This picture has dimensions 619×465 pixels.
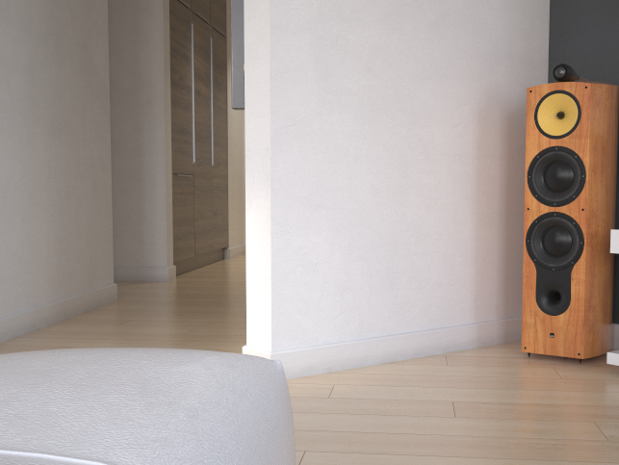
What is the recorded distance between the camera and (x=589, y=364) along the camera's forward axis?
309cm

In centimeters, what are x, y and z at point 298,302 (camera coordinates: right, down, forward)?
(-4, 24, 288)

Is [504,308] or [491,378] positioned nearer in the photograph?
[491,378]

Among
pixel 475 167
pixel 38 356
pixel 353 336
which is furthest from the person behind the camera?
pixel 475 167

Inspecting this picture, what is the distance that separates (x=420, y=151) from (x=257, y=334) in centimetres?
93

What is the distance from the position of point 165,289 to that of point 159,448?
15.8 feet

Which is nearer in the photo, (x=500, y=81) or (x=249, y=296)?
(x=249, y=296)

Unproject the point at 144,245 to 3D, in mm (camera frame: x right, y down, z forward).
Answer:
(-1148, 95, 5956)

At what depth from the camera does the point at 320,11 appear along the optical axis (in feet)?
9.47

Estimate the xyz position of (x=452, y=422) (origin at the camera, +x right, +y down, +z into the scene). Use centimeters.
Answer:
(39, 52, 232)

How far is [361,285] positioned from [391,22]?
3.10 ft

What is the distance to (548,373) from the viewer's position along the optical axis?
2943 mm

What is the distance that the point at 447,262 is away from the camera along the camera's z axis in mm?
3310

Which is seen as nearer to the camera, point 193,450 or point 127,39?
point 193,450

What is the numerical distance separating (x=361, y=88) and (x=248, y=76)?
0.41m

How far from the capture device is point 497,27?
3.43 m

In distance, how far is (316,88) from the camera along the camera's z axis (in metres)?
2.89

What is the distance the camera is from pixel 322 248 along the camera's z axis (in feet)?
9.62

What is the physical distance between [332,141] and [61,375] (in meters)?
2.12

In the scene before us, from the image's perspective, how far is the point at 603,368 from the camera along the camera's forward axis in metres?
3.02

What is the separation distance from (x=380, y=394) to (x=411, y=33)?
52.7 inches

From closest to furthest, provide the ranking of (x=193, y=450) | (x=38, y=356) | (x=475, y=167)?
(x=193, y=450) < (x=38, y=356) < (x=475, y=167)

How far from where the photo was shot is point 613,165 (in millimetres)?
3161
